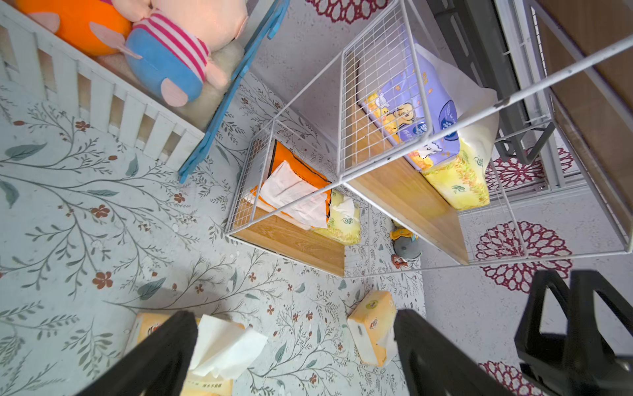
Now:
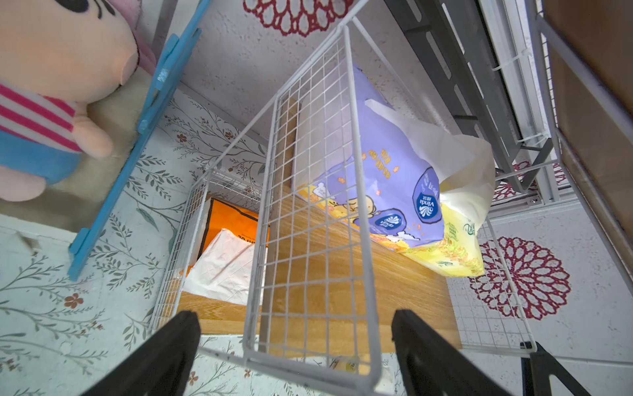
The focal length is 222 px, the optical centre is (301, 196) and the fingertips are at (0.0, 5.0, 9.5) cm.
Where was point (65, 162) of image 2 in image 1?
[198, 87]
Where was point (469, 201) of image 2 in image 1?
[479, 137]
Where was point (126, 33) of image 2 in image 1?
[243, 2]
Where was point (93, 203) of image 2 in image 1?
[200, 127]
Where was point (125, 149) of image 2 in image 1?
[221, 92]
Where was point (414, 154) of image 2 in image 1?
[442, 86]
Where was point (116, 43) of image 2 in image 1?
[239, 7]
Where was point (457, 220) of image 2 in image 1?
[469, 152]
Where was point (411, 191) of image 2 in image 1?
[438, 113]
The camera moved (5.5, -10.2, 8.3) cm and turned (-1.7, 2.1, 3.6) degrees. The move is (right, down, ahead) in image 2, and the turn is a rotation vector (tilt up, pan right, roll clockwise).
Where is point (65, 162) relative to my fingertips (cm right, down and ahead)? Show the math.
In image 1: (198, 87)
Lens distortion: small
Corrected for the turn = (198, 87) rotated by (1.7, -2.1, -3.6) degrees = (179, 84)
Disparity in x = 179 - 65 = 114 px
Pixels from centre = 179 - 301 = -122 px
Depth = (focal length * move right - pixels from centre * move ahead) / disparity = (222 * 5.5 - (-122) * 8.3) / 114 = (1221 - (-1012.6)) / 114 = 2233.6 / 114 = 19.6 cm
Right of the camera ≈ -20.9 cm
Down from the camera ≈ -2.8 cm
From the fingertips = (right, down, depth) - fingertips = (-20.9, -2.8, 19.6) - (0.0, 5.0, 9.5) = (-20.9, -7.8, 10.1) cm
Would the fingertips close on that exact spot? no
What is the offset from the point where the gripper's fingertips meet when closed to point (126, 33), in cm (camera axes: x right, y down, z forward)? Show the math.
In image 1: (243, 2)
Lens distortion: small
Corrected for the turn = (243, 2) rotated by (1.7, -2.1, -3.6) degrees = (220, -8)
Disparity in x = 220 - 126 = 94 px
Pixels from centre = 220 - 301 = -81 px
Depth = (focal length * move right - pixels from centre * move ahead) / disparity = (222 * 5.5 - (-81) * 8.3) / 94 = (1221 - (-672.3)) / 94 = 1893.3 / 94 = 20.1 cm
Right of the camera ≈ -15.9 cm
Down from the camera ≈ -13.9 cm
From the fingertips = (right, down, depth) - fingertips = (-15.9, -13.9, 20.1) - (0.0, 5.0, 9.5) = (-15.9, -18.9, 10.6) cm
Would the fingertips close on that exact spot? no
